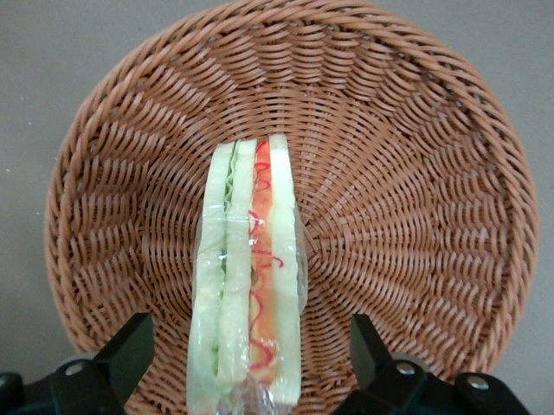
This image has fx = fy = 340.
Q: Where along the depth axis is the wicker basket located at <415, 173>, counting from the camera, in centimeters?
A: I'd say 23.5 cm.
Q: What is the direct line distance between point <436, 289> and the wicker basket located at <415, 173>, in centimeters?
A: About 8.6 cm, straight-line.
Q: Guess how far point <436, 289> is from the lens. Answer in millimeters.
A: About 243 mm from the camera.
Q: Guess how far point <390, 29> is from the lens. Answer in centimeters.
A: Maybe 18.0 cm.
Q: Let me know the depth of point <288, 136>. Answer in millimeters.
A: It's about 229 mm away.
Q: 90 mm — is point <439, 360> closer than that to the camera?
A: no
